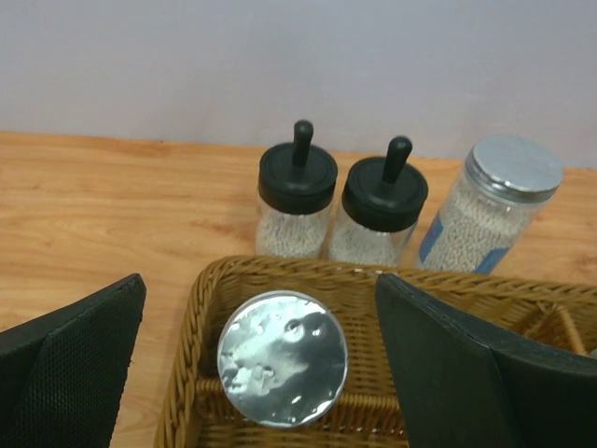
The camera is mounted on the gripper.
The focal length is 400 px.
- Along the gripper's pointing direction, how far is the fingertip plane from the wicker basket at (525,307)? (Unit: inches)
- about 2.9 inches
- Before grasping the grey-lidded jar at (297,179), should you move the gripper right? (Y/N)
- Y
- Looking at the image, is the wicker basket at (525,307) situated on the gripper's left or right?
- right
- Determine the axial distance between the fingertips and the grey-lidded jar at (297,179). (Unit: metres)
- about 0.143 metres
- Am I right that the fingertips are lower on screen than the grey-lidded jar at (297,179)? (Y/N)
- Y
